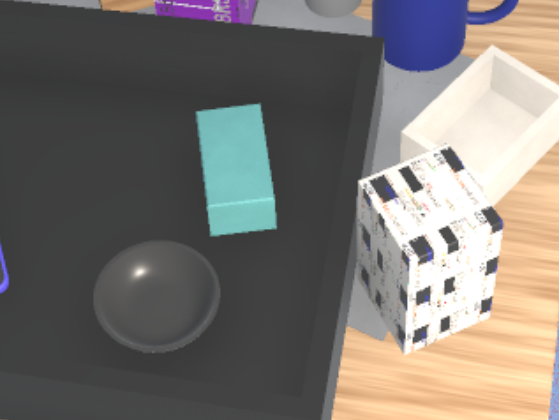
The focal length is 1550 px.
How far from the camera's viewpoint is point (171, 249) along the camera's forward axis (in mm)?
1075

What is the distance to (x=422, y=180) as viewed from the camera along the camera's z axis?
98.4 cm

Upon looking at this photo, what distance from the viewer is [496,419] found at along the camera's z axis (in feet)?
3.371

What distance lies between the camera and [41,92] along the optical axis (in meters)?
1.181

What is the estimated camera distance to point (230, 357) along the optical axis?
105.2 centimetres

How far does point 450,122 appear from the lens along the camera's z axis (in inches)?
45.08

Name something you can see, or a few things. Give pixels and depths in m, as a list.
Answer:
- box (427,247): 0.957 m

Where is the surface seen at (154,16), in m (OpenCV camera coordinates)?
(-0.091, -0.141, 1.124)

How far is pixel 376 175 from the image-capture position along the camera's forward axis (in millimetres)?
987

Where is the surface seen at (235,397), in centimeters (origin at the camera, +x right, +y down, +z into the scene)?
(-2.7, 11.4, 95.6)

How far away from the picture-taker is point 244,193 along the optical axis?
107.7 centimetres
